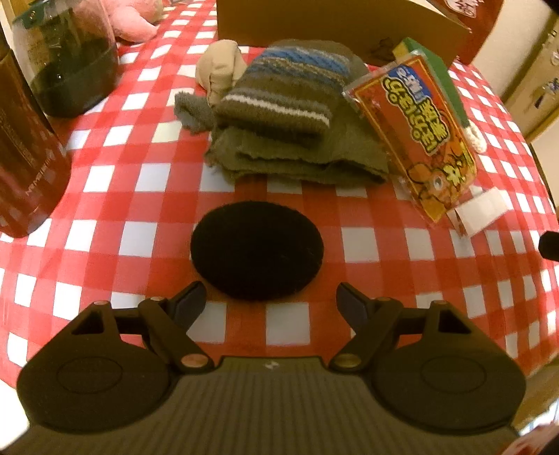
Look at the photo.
Prompt: The surface at <165, 252> — depth (cm)?
Response: About 17.2 cm.

Prompt: Find the distance between the surface at <208, 126> and the camera. Use cm.
Response: About 21.8 cm.

Prompt: So how far away from us is the surface at <274, 252> in this picture (cm)?
Response: About 16.3 cm.

Prompt: So how far away from us is the surface at <194, 100> in this picture (cm)?
Response: About 20.8 cm.

Prompt: Estimate the true distance between the surface at <208, 126> and the surface at <165, 252>. Use cm.
Response: About 11.7 cm.

Prompt: How far off is the surface at <455, 229> from whoever took this picture (cm)?
Response: About 19.7 cm.

Prompt: Does the surface at <438, 171> sit beyond the 10 cm mark from the camera?
Response: Yes.

